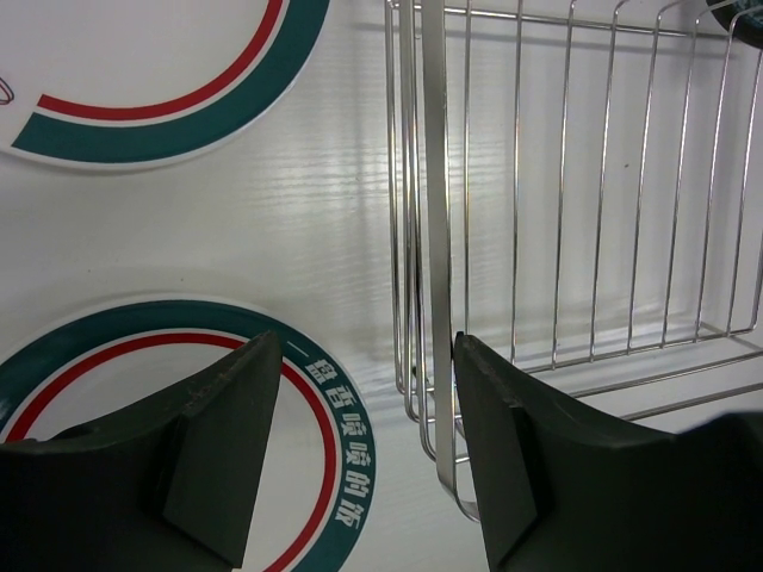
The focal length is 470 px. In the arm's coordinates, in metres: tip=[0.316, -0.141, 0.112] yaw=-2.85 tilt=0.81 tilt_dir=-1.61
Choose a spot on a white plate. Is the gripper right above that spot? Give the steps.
White plate: pixel (112, 356)
Going straight down, the gripper lands at: (307, 300)
Gap right in the picture: about -0.094 m
Gap up in the picture: about -0.022 m
Picture right, in the arm's axes = (cos(yaw), sin(yaw)) = (cos(-2.85), sin(-2.85)) = (-0.958, -0.287)
Picture up, in the arm's axes = (-sin(yaw), cos(yaw)) = (0.287, -0.958)
Move = gap right * picture right + gap up * picture up = -0.094 * (-0.958, -0.287) + (-0.022) * (0.287, -0.958) = (0.084, 0.048) m
New position = tip + move = (0.316, -0.141) + (0.084, 0.048) = (0.400, -0.093) m
Distance to move = sqrt(0.084^2 + 0.048^2) = 0.097 m
Lined up (within 0.02 m)? 0.097 >= 0.02, so no
